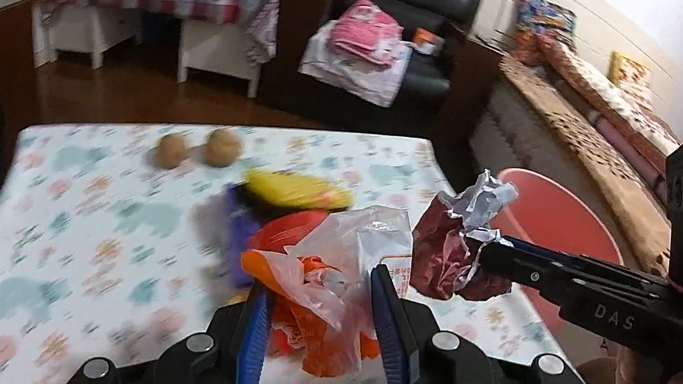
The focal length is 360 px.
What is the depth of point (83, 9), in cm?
127.9
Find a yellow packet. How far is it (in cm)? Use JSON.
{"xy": [293, 192], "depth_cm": 25.9}
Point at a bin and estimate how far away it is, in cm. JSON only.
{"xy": [558, 224], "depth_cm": 46.2}
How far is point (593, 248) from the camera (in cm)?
40.3
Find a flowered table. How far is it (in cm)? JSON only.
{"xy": [87, 258], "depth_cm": 22.8}
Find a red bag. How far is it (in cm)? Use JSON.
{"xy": [288, 230], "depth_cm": 22.5}
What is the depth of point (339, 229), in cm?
13.3
